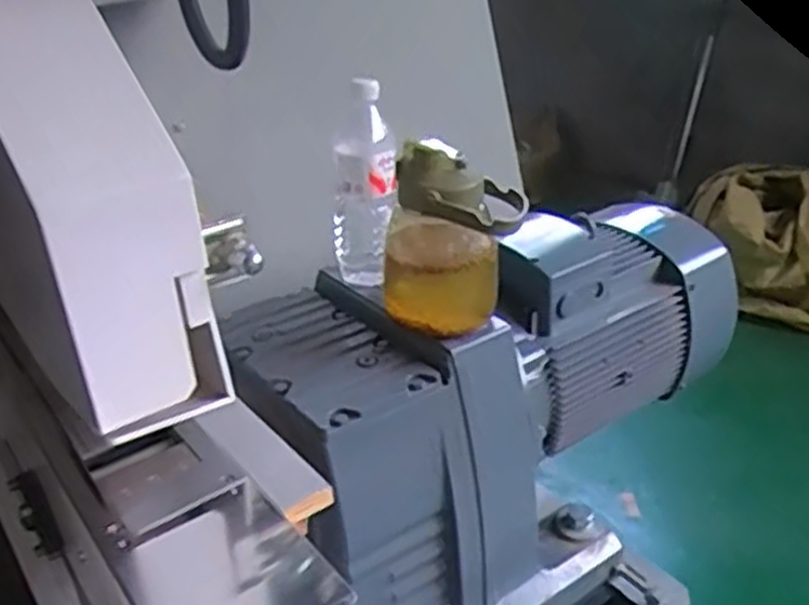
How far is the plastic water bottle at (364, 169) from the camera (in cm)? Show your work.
Edge pixels: (366, 77), (362, 287)
Actual size ~ 23.6 cm
Size in pixels = sqrt((366 - 362)**2 + (287 - 77)**2) = 210 px
Focal length ~ 840 px
Depth = focal length * actual size / size in pixels = 840 * 23.6 / 210 = 94.4 cm
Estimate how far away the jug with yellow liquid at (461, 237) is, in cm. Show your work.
Edge pixels: (460, 152), (402, 324)
Actual size ~ 18.4 cm
Size in pixels = sqrt((460 - 402)**2 + (324 - 152)**2) = 182 px
Depth = focal length * actual size / size in pixels = 840 * 18.4 / 182 = 84.9 cm
